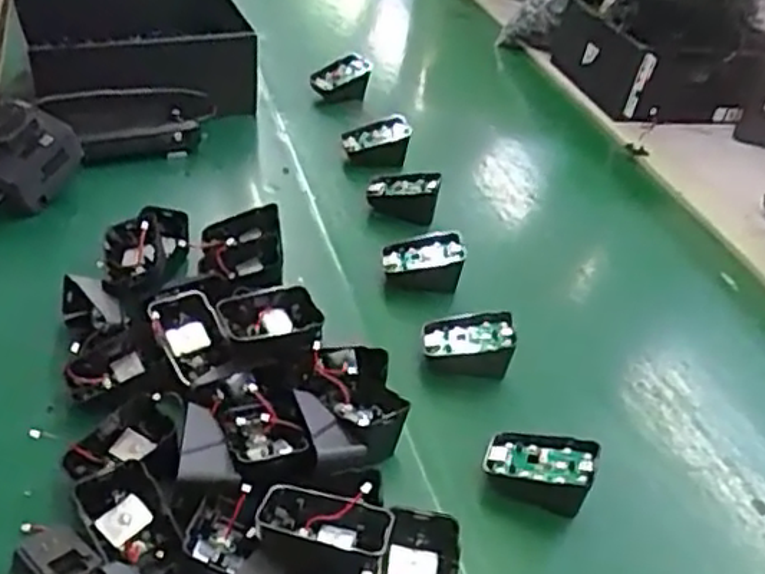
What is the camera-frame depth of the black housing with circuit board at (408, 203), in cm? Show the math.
Opposite edges: (365, 196), (438, 196)
Actual size across the view ≈ 7.0 cm
Size in the image = 438 − 365 = 73 px
Focal length ≈ 800 px
Depth = focal length × actual size / size in the image = 800 × 7.0 / 73 = 76.7 cm
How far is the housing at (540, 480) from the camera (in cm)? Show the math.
Opposite edges: (483, 460), (593, 482)
Actual size across the view ≈ 7.4 cm
Size in the image = √((593 − 483)² + (482 − 460)²) = 112 px
Depth = focal length × actual size / size in the image = 800 × 7.4 / 112 = 52.9 cm
